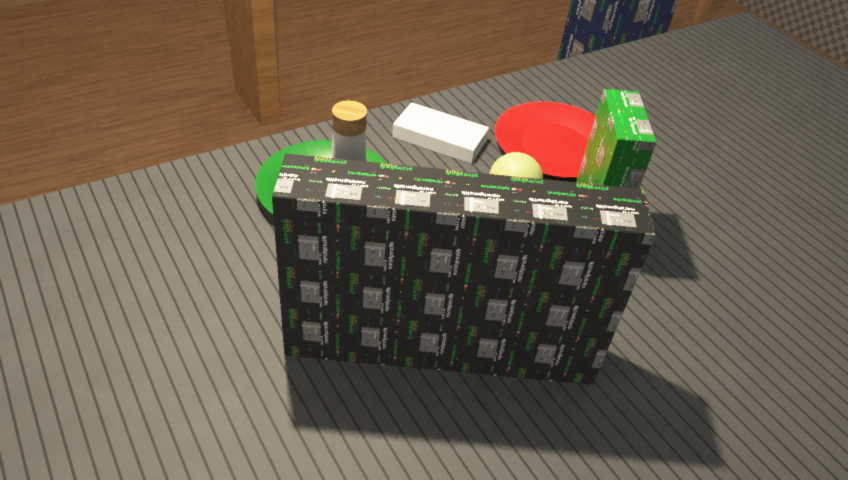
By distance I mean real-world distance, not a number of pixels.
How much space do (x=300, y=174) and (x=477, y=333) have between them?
8.76 inches

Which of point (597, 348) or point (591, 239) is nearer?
point (591, 239)

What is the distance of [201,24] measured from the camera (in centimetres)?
299.6

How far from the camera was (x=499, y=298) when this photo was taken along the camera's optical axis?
0.65 m

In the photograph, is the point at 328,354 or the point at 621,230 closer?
the point at 621,230

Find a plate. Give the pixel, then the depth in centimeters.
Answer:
[547,135], 102.9 centimeters

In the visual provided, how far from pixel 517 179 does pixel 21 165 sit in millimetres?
2135

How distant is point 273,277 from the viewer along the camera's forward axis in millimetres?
800

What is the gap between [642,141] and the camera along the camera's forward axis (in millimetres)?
745

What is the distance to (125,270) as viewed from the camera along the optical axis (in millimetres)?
789

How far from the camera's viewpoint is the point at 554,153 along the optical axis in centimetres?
100.0

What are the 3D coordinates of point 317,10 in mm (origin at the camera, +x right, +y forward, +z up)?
(-459, 3164, 989)

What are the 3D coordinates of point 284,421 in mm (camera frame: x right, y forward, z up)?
(-128, 674, -167)

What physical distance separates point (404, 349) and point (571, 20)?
1.87 m

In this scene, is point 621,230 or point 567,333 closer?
point 621,230

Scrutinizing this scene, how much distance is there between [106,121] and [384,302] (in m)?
2.14

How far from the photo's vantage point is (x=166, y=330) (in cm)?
73.7

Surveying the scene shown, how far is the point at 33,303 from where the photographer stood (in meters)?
0.75
